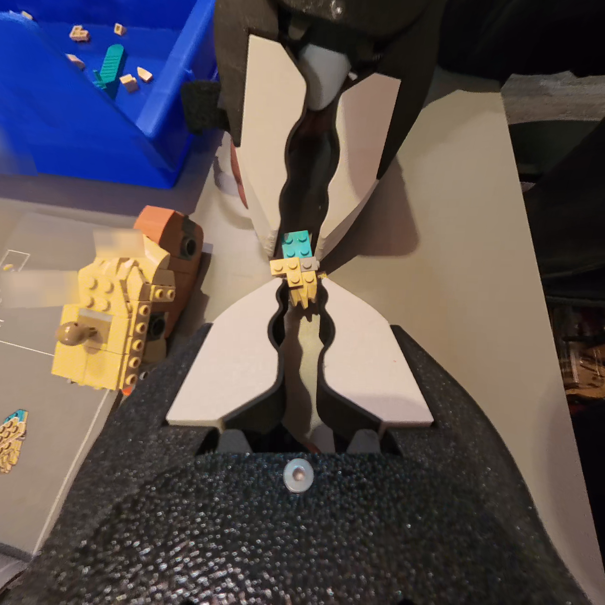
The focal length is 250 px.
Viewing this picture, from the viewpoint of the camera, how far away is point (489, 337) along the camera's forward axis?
15.3cm

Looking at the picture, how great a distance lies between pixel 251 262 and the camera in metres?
0.176

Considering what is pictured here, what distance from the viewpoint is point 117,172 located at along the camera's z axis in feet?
0.604

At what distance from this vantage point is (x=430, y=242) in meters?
0.174

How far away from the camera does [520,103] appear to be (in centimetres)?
121.9

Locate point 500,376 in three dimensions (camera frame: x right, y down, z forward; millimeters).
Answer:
(114, 42, 146)

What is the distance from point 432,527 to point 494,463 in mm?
23

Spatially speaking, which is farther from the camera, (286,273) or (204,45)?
(204,45)

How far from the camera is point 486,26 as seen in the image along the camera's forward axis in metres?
0.188

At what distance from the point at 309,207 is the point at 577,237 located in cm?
20.0

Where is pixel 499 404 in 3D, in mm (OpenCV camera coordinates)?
(110, 57, 142)

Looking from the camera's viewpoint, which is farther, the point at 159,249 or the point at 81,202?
the point at 81,202

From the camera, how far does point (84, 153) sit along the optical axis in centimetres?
16.9

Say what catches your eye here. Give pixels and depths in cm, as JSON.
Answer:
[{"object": "grey table", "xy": [442, 228], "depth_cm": 17.7}]

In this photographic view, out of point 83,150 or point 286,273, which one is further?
point 83,150

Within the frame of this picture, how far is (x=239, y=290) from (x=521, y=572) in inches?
6.26

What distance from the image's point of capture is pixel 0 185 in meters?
0.206

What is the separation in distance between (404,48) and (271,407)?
154 mm
